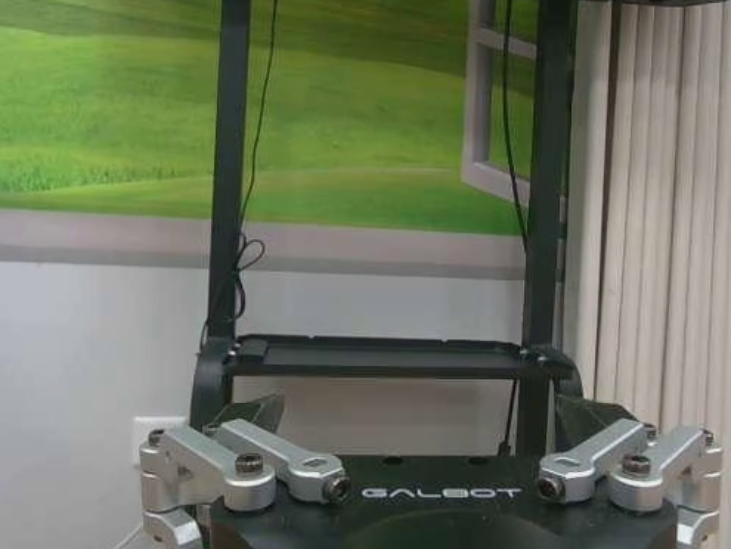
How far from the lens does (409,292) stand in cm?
106.2

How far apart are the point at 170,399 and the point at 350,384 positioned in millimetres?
311

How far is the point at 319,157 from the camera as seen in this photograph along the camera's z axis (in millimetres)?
1021

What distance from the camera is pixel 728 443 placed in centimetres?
98.3

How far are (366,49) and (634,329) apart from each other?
2.233ft

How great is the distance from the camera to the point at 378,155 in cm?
103.7

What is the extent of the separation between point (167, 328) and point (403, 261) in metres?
0.426

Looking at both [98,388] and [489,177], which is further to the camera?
[489,177]

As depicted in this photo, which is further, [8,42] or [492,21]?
[492,21]

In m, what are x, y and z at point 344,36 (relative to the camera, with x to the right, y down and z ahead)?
(-0.036, -0.421, 1.016)

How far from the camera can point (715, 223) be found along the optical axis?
3.244ft

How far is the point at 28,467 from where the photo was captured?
97.4 centimetres

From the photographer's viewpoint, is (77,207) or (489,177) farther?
(489,177)

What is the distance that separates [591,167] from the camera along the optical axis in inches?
38.21

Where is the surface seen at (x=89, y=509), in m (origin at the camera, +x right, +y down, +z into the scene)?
(-0.466, 0.399, 0.992)

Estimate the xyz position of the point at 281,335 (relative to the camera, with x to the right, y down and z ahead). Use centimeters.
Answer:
(-14.2, 10.4, 98.9)

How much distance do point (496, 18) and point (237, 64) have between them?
0.503m

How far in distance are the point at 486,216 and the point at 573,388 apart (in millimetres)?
376

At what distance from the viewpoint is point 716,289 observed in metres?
0.994

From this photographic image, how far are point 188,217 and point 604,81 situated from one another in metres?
0.750

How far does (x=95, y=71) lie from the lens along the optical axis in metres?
0.956
